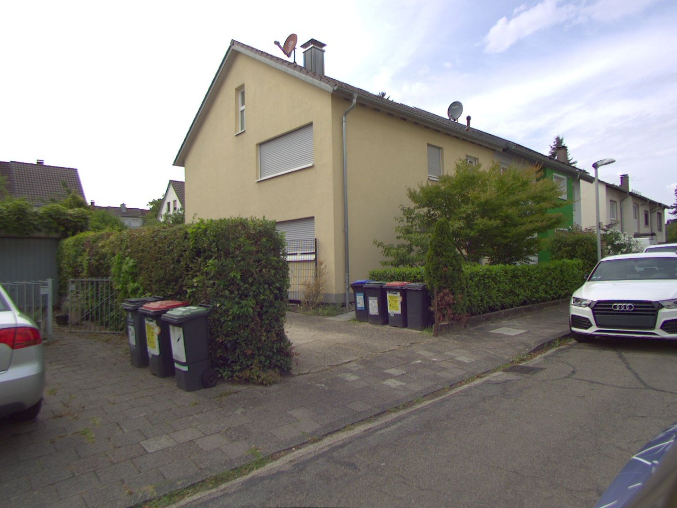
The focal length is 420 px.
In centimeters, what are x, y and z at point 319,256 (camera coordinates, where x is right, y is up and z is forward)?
(-54, -7, 1189)

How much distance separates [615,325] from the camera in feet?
23.4

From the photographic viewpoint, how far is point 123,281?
7081 mm

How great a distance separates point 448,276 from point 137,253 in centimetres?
569

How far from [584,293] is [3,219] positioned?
14.7 meters

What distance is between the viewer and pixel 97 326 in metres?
9.03

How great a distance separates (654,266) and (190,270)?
9730 millimetres

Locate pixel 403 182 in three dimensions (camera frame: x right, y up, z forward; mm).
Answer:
(2098, 2228, 13750)

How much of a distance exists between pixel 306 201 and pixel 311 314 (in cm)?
351

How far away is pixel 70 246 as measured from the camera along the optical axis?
10.5m

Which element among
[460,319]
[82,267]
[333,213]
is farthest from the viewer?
[333,213]

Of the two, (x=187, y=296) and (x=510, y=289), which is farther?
(x=510, y=289)

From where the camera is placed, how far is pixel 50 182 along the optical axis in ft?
122

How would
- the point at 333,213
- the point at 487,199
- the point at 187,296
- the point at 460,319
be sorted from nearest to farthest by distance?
1. the point at 187,296
2. the point at 460,319
3. the point at 487,199
4. the point at 333,213

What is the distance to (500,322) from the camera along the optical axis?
9362 mm

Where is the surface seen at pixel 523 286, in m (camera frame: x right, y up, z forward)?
(4.54, -0.77, 10.73)

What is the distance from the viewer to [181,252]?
5.60m

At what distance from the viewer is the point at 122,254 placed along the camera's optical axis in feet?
23.5

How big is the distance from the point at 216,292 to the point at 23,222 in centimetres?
1035

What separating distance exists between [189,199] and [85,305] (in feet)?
33.2

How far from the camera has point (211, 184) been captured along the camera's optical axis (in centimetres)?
1646

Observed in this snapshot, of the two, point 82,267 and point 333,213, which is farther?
point 333,213
